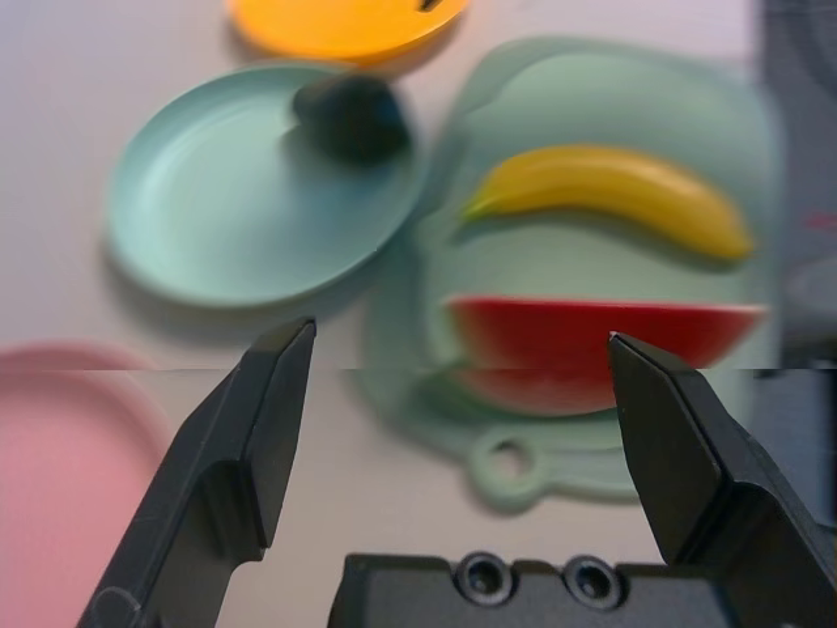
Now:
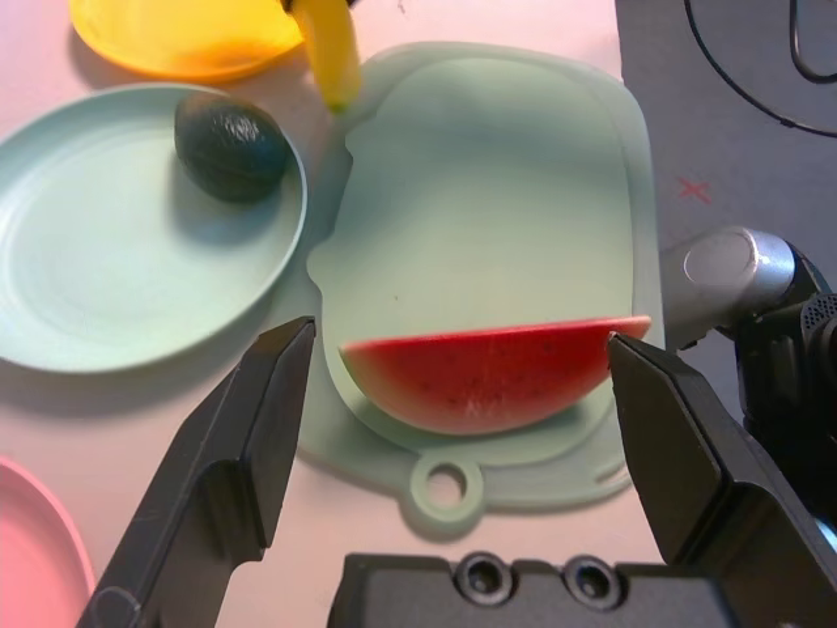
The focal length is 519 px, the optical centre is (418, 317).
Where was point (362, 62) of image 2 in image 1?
[489, 50]
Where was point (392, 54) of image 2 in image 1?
[517, 45]
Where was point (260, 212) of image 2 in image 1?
[372, 184]
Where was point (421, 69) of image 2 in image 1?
[544, 62]
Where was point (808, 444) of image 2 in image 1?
out of view
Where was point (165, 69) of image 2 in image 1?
[305, 49]
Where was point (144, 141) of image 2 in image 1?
[280, 111]
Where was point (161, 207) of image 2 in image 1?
[285, 171]
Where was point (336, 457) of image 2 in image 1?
[410, 415]
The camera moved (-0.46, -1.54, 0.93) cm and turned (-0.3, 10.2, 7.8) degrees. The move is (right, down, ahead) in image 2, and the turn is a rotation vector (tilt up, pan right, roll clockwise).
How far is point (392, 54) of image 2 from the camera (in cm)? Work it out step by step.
Match in image 1: (517, 45)
Lens distortion: small
With the camera's turn undone = (517, 45) rotated by (0.3, -10.2, -7.8) degrees = (386, 40)
Parallax in y = 40 - 54 = -14 px
Pixels from centre = 40 - 317 = -277 px
Depth = (focal length × move down - pixels from centre × move ahead) / parallax = (519 × (-1.54) - (-277) × 0.93) / (-14) = (-799.26 - (-257.61)) / (-14) = -541.65 / (-14) = 38.7 cm
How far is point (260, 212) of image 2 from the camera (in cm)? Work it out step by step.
Match in image 1: (372, 184)
Lens distortion: small
With the camera's turn undone = (372, 184) rotated by (0.3, -10.2, -7.8) degrees = (258, 190)
Parallax in y = 190 - 212 = -22 px
Pixels from centre = 190 - 317 = -127 px
Depth = (focal length × move down - pixels from centre × move ahead) / parallax = (519 × (-1.54) - (-127) × 0.93) / (-22) = (-799.26 - (-118.11)) / (-22) = -681.15 / (-22) = 31.0 cm
